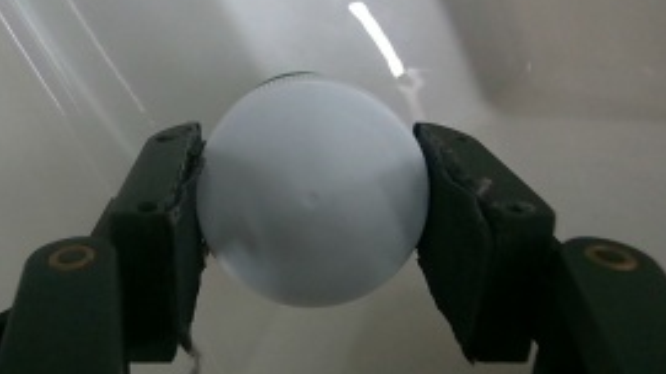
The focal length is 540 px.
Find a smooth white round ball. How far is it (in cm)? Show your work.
Position in the image: (313, 180)
Edge pixels: (312, 77), (312, 306)
Apparent span = 306 - 77 = 229 px
Actual span ~ 4.0 cm
Distance = focal length * actual span / apparent span = 540 * 4.0 / 229 = 9.4 cm
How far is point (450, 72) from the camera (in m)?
0.183
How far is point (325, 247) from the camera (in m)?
0.093
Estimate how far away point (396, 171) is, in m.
0.092
